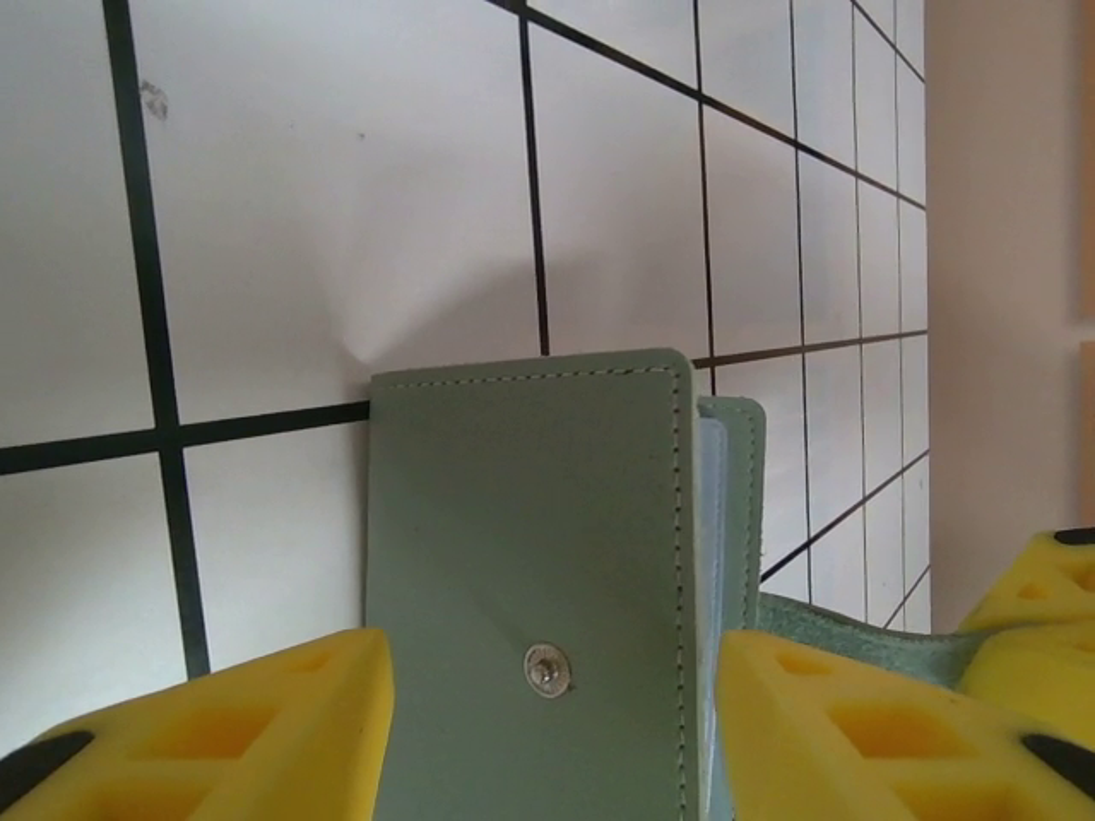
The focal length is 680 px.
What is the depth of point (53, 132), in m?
0.10
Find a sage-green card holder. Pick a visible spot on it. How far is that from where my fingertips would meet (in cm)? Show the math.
Where the fingertips would meet: pixel (554, 660), depth ≈ 9.4 cm
Sage-green card holder: pixel (538, 531), depth ≈ 11.7 cm
Ahead = object depth - fingertip depth = 11.7 - 9.4 = 2.3 cm
Right of the fingertips ≈ -0.2 cm
Down from the fingertips ≈ -1.4 cm
Distance = sqrt(ahead^2 + right^2 + down^2) = sqrt(2.3^2 + (-0.2)^2 + (-1.4)^2) = 2.7 cm
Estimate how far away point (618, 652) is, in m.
0.11
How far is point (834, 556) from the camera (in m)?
0.38
